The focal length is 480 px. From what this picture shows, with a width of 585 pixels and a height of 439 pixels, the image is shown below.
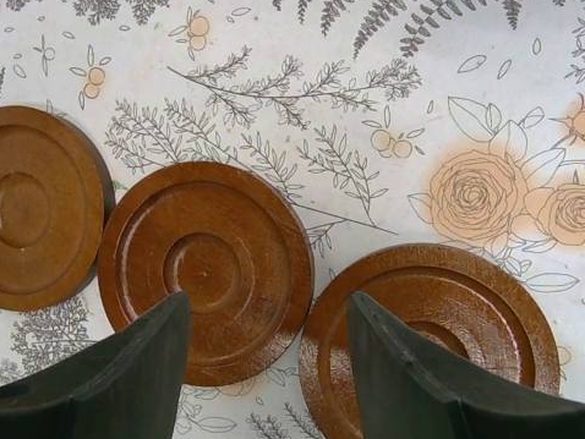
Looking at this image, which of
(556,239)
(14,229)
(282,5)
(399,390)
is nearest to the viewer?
(399,390)

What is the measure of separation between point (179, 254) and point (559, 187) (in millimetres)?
175

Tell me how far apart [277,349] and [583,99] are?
170 mm

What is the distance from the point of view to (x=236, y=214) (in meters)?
0.228

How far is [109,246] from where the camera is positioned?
0.239 m

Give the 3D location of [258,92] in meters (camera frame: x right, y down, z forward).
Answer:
(-0.016, -0.061, 0.233)

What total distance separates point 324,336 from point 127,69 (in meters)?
0.166

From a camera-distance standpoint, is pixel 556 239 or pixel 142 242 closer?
pixel 556 239

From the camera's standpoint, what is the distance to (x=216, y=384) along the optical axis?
8.98 inches

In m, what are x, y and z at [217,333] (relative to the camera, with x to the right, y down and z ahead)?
(-0.037, 0.056, 0.231)

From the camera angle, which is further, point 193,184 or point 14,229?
point 14,229

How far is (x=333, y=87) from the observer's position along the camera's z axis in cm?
22.6

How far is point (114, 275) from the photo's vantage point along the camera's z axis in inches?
9.38

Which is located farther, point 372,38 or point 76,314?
point 76,314

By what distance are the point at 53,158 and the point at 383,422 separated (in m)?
0.219

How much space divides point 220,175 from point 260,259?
4.4cm

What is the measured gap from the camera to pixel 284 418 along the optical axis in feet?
0.767

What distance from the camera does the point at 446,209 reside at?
21.7 centimetres

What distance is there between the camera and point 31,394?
69 mm

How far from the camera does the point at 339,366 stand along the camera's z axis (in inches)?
8.65

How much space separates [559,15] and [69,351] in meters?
0.287

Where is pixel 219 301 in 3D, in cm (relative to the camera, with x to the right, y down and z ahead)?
(-3.6, 4.0, 23.3)

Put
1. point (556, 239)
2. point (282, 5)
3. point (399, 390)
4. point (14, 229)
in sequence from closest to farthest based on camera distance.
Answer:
point (399, 390) < point (556, 239) < point (282, 5) < point (14, 229)
